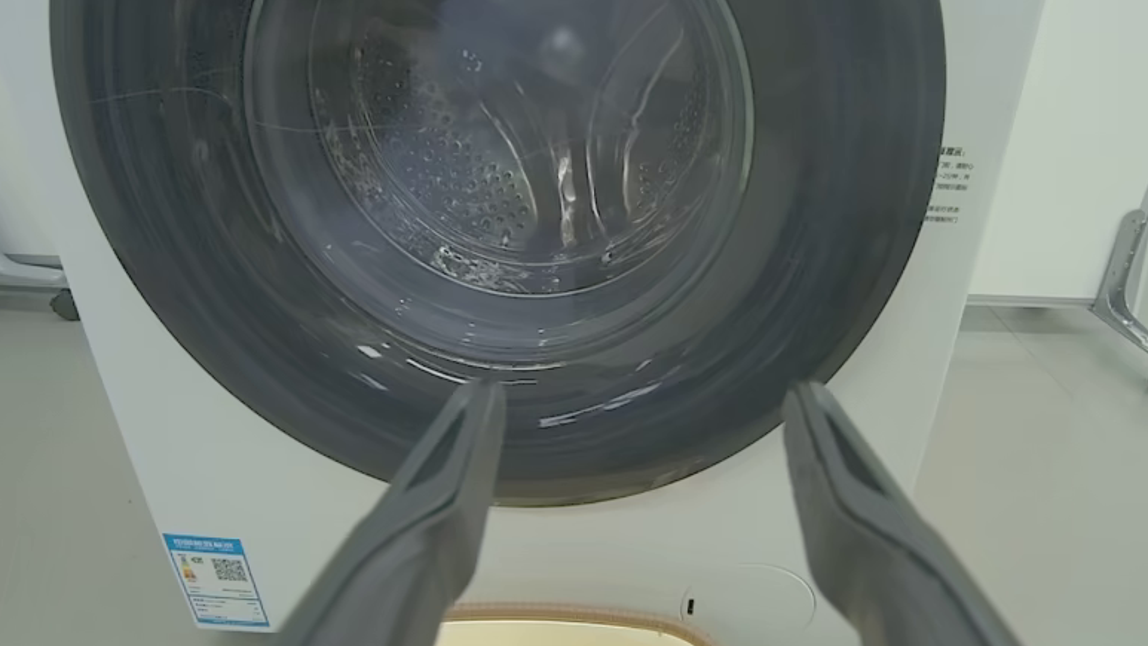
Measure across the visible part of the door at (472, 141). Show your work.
True size ≈ 47.4 cm
Endpoints: (69, 141), (939, 141)
Size in the image = 939 - 69 = 870 px
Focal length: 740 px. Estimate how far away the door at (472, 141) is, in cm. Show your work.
Distance = focal length · true size / size in the image = 740 · 47.4 / 870 = 40.3 cm
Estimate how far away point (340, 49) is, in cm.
43.4
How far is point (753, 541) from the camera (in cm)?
56.2
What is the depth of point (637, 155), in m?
0.466
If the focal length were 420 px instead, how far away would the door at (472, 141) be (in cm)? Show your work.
Distance = focal length · true size / size in the image = 420 · 47.4 / 870 = 22.9 cm
